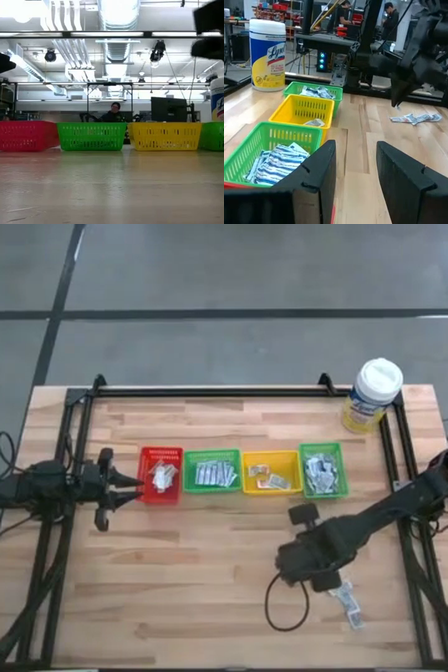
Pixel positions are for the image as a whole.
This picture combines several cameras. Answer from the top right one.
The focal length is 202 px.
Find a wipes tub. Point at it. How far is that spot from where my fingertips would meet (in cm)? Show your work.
Where the fingertips would meet: pixel (358, 149), depth: about 11.0 cm
Wipes tub: pixel (267, 55), depth: about 61.8 cm
Forward = object depth - fingertip depth = 61.8 - 11.0 = 50.8 cm
Right of the fingertips: about -23.1 cm
Down from the fingertips: about -20.1 cm
Total distance = sqrt(forward^2 + right^2 + down^2) = sqrt(50.8^2 + (-23.1)^2 + (-20.1)^2) = 59.3 cm
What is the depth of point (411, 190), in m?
0.066
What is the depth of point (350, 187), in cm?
33.6
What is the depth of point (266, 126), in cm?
36.4
